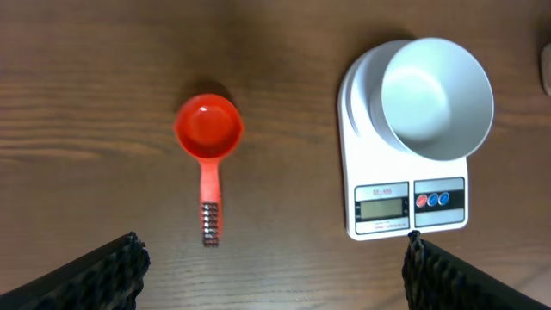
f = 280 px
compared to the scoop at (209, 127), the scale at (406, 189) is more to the right in this shot.
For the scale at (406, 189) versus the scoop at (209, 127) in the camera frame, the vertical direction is down.
